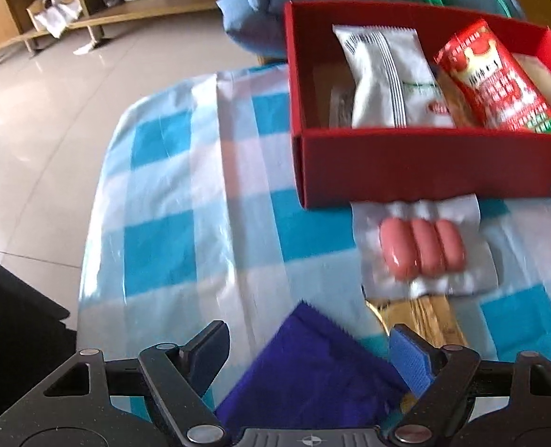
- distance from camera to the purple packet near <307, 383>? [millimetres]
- Its depth is about 168mm.
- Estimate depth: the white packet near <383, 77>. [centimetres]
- Roughly 20.3cm from the viewpoint.
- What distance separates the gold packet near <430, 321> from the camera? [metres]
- It's about 0.177m away.
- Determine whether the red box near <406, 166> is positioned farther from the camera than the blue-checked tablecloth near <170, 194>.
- no
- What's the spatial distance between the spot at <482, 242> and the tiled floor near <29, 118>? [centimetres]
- Looks like 111.2cm.
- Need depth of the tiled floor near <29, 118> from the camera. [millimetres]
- Somewhere near 821mm.
